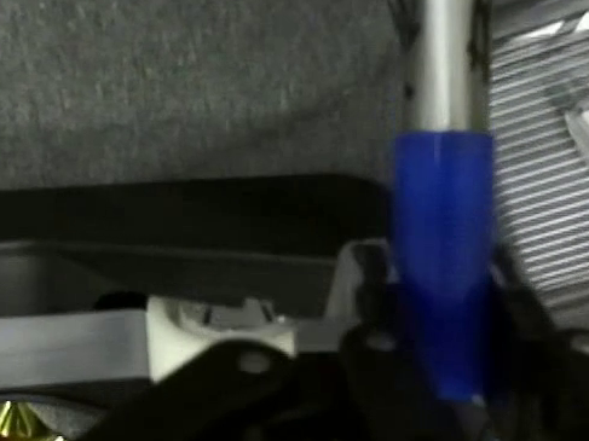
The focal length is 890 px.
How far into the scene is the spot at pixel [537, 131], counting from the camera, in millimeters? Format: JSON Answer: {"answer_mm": 235}
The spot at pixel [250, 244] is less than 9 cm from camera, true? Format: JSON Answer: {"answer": false}
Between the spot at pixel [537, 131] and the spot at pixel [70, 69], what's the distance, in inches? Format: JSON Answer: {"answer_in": 4.9}
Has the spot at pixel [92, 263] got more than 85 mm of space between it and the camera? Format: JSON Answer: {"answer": true}
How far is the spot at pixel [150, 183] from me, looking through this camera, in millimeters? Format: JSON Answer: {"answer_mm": 248}
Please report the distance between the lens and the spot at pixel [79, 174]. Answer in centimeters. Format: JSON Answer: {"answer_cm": 25.0}
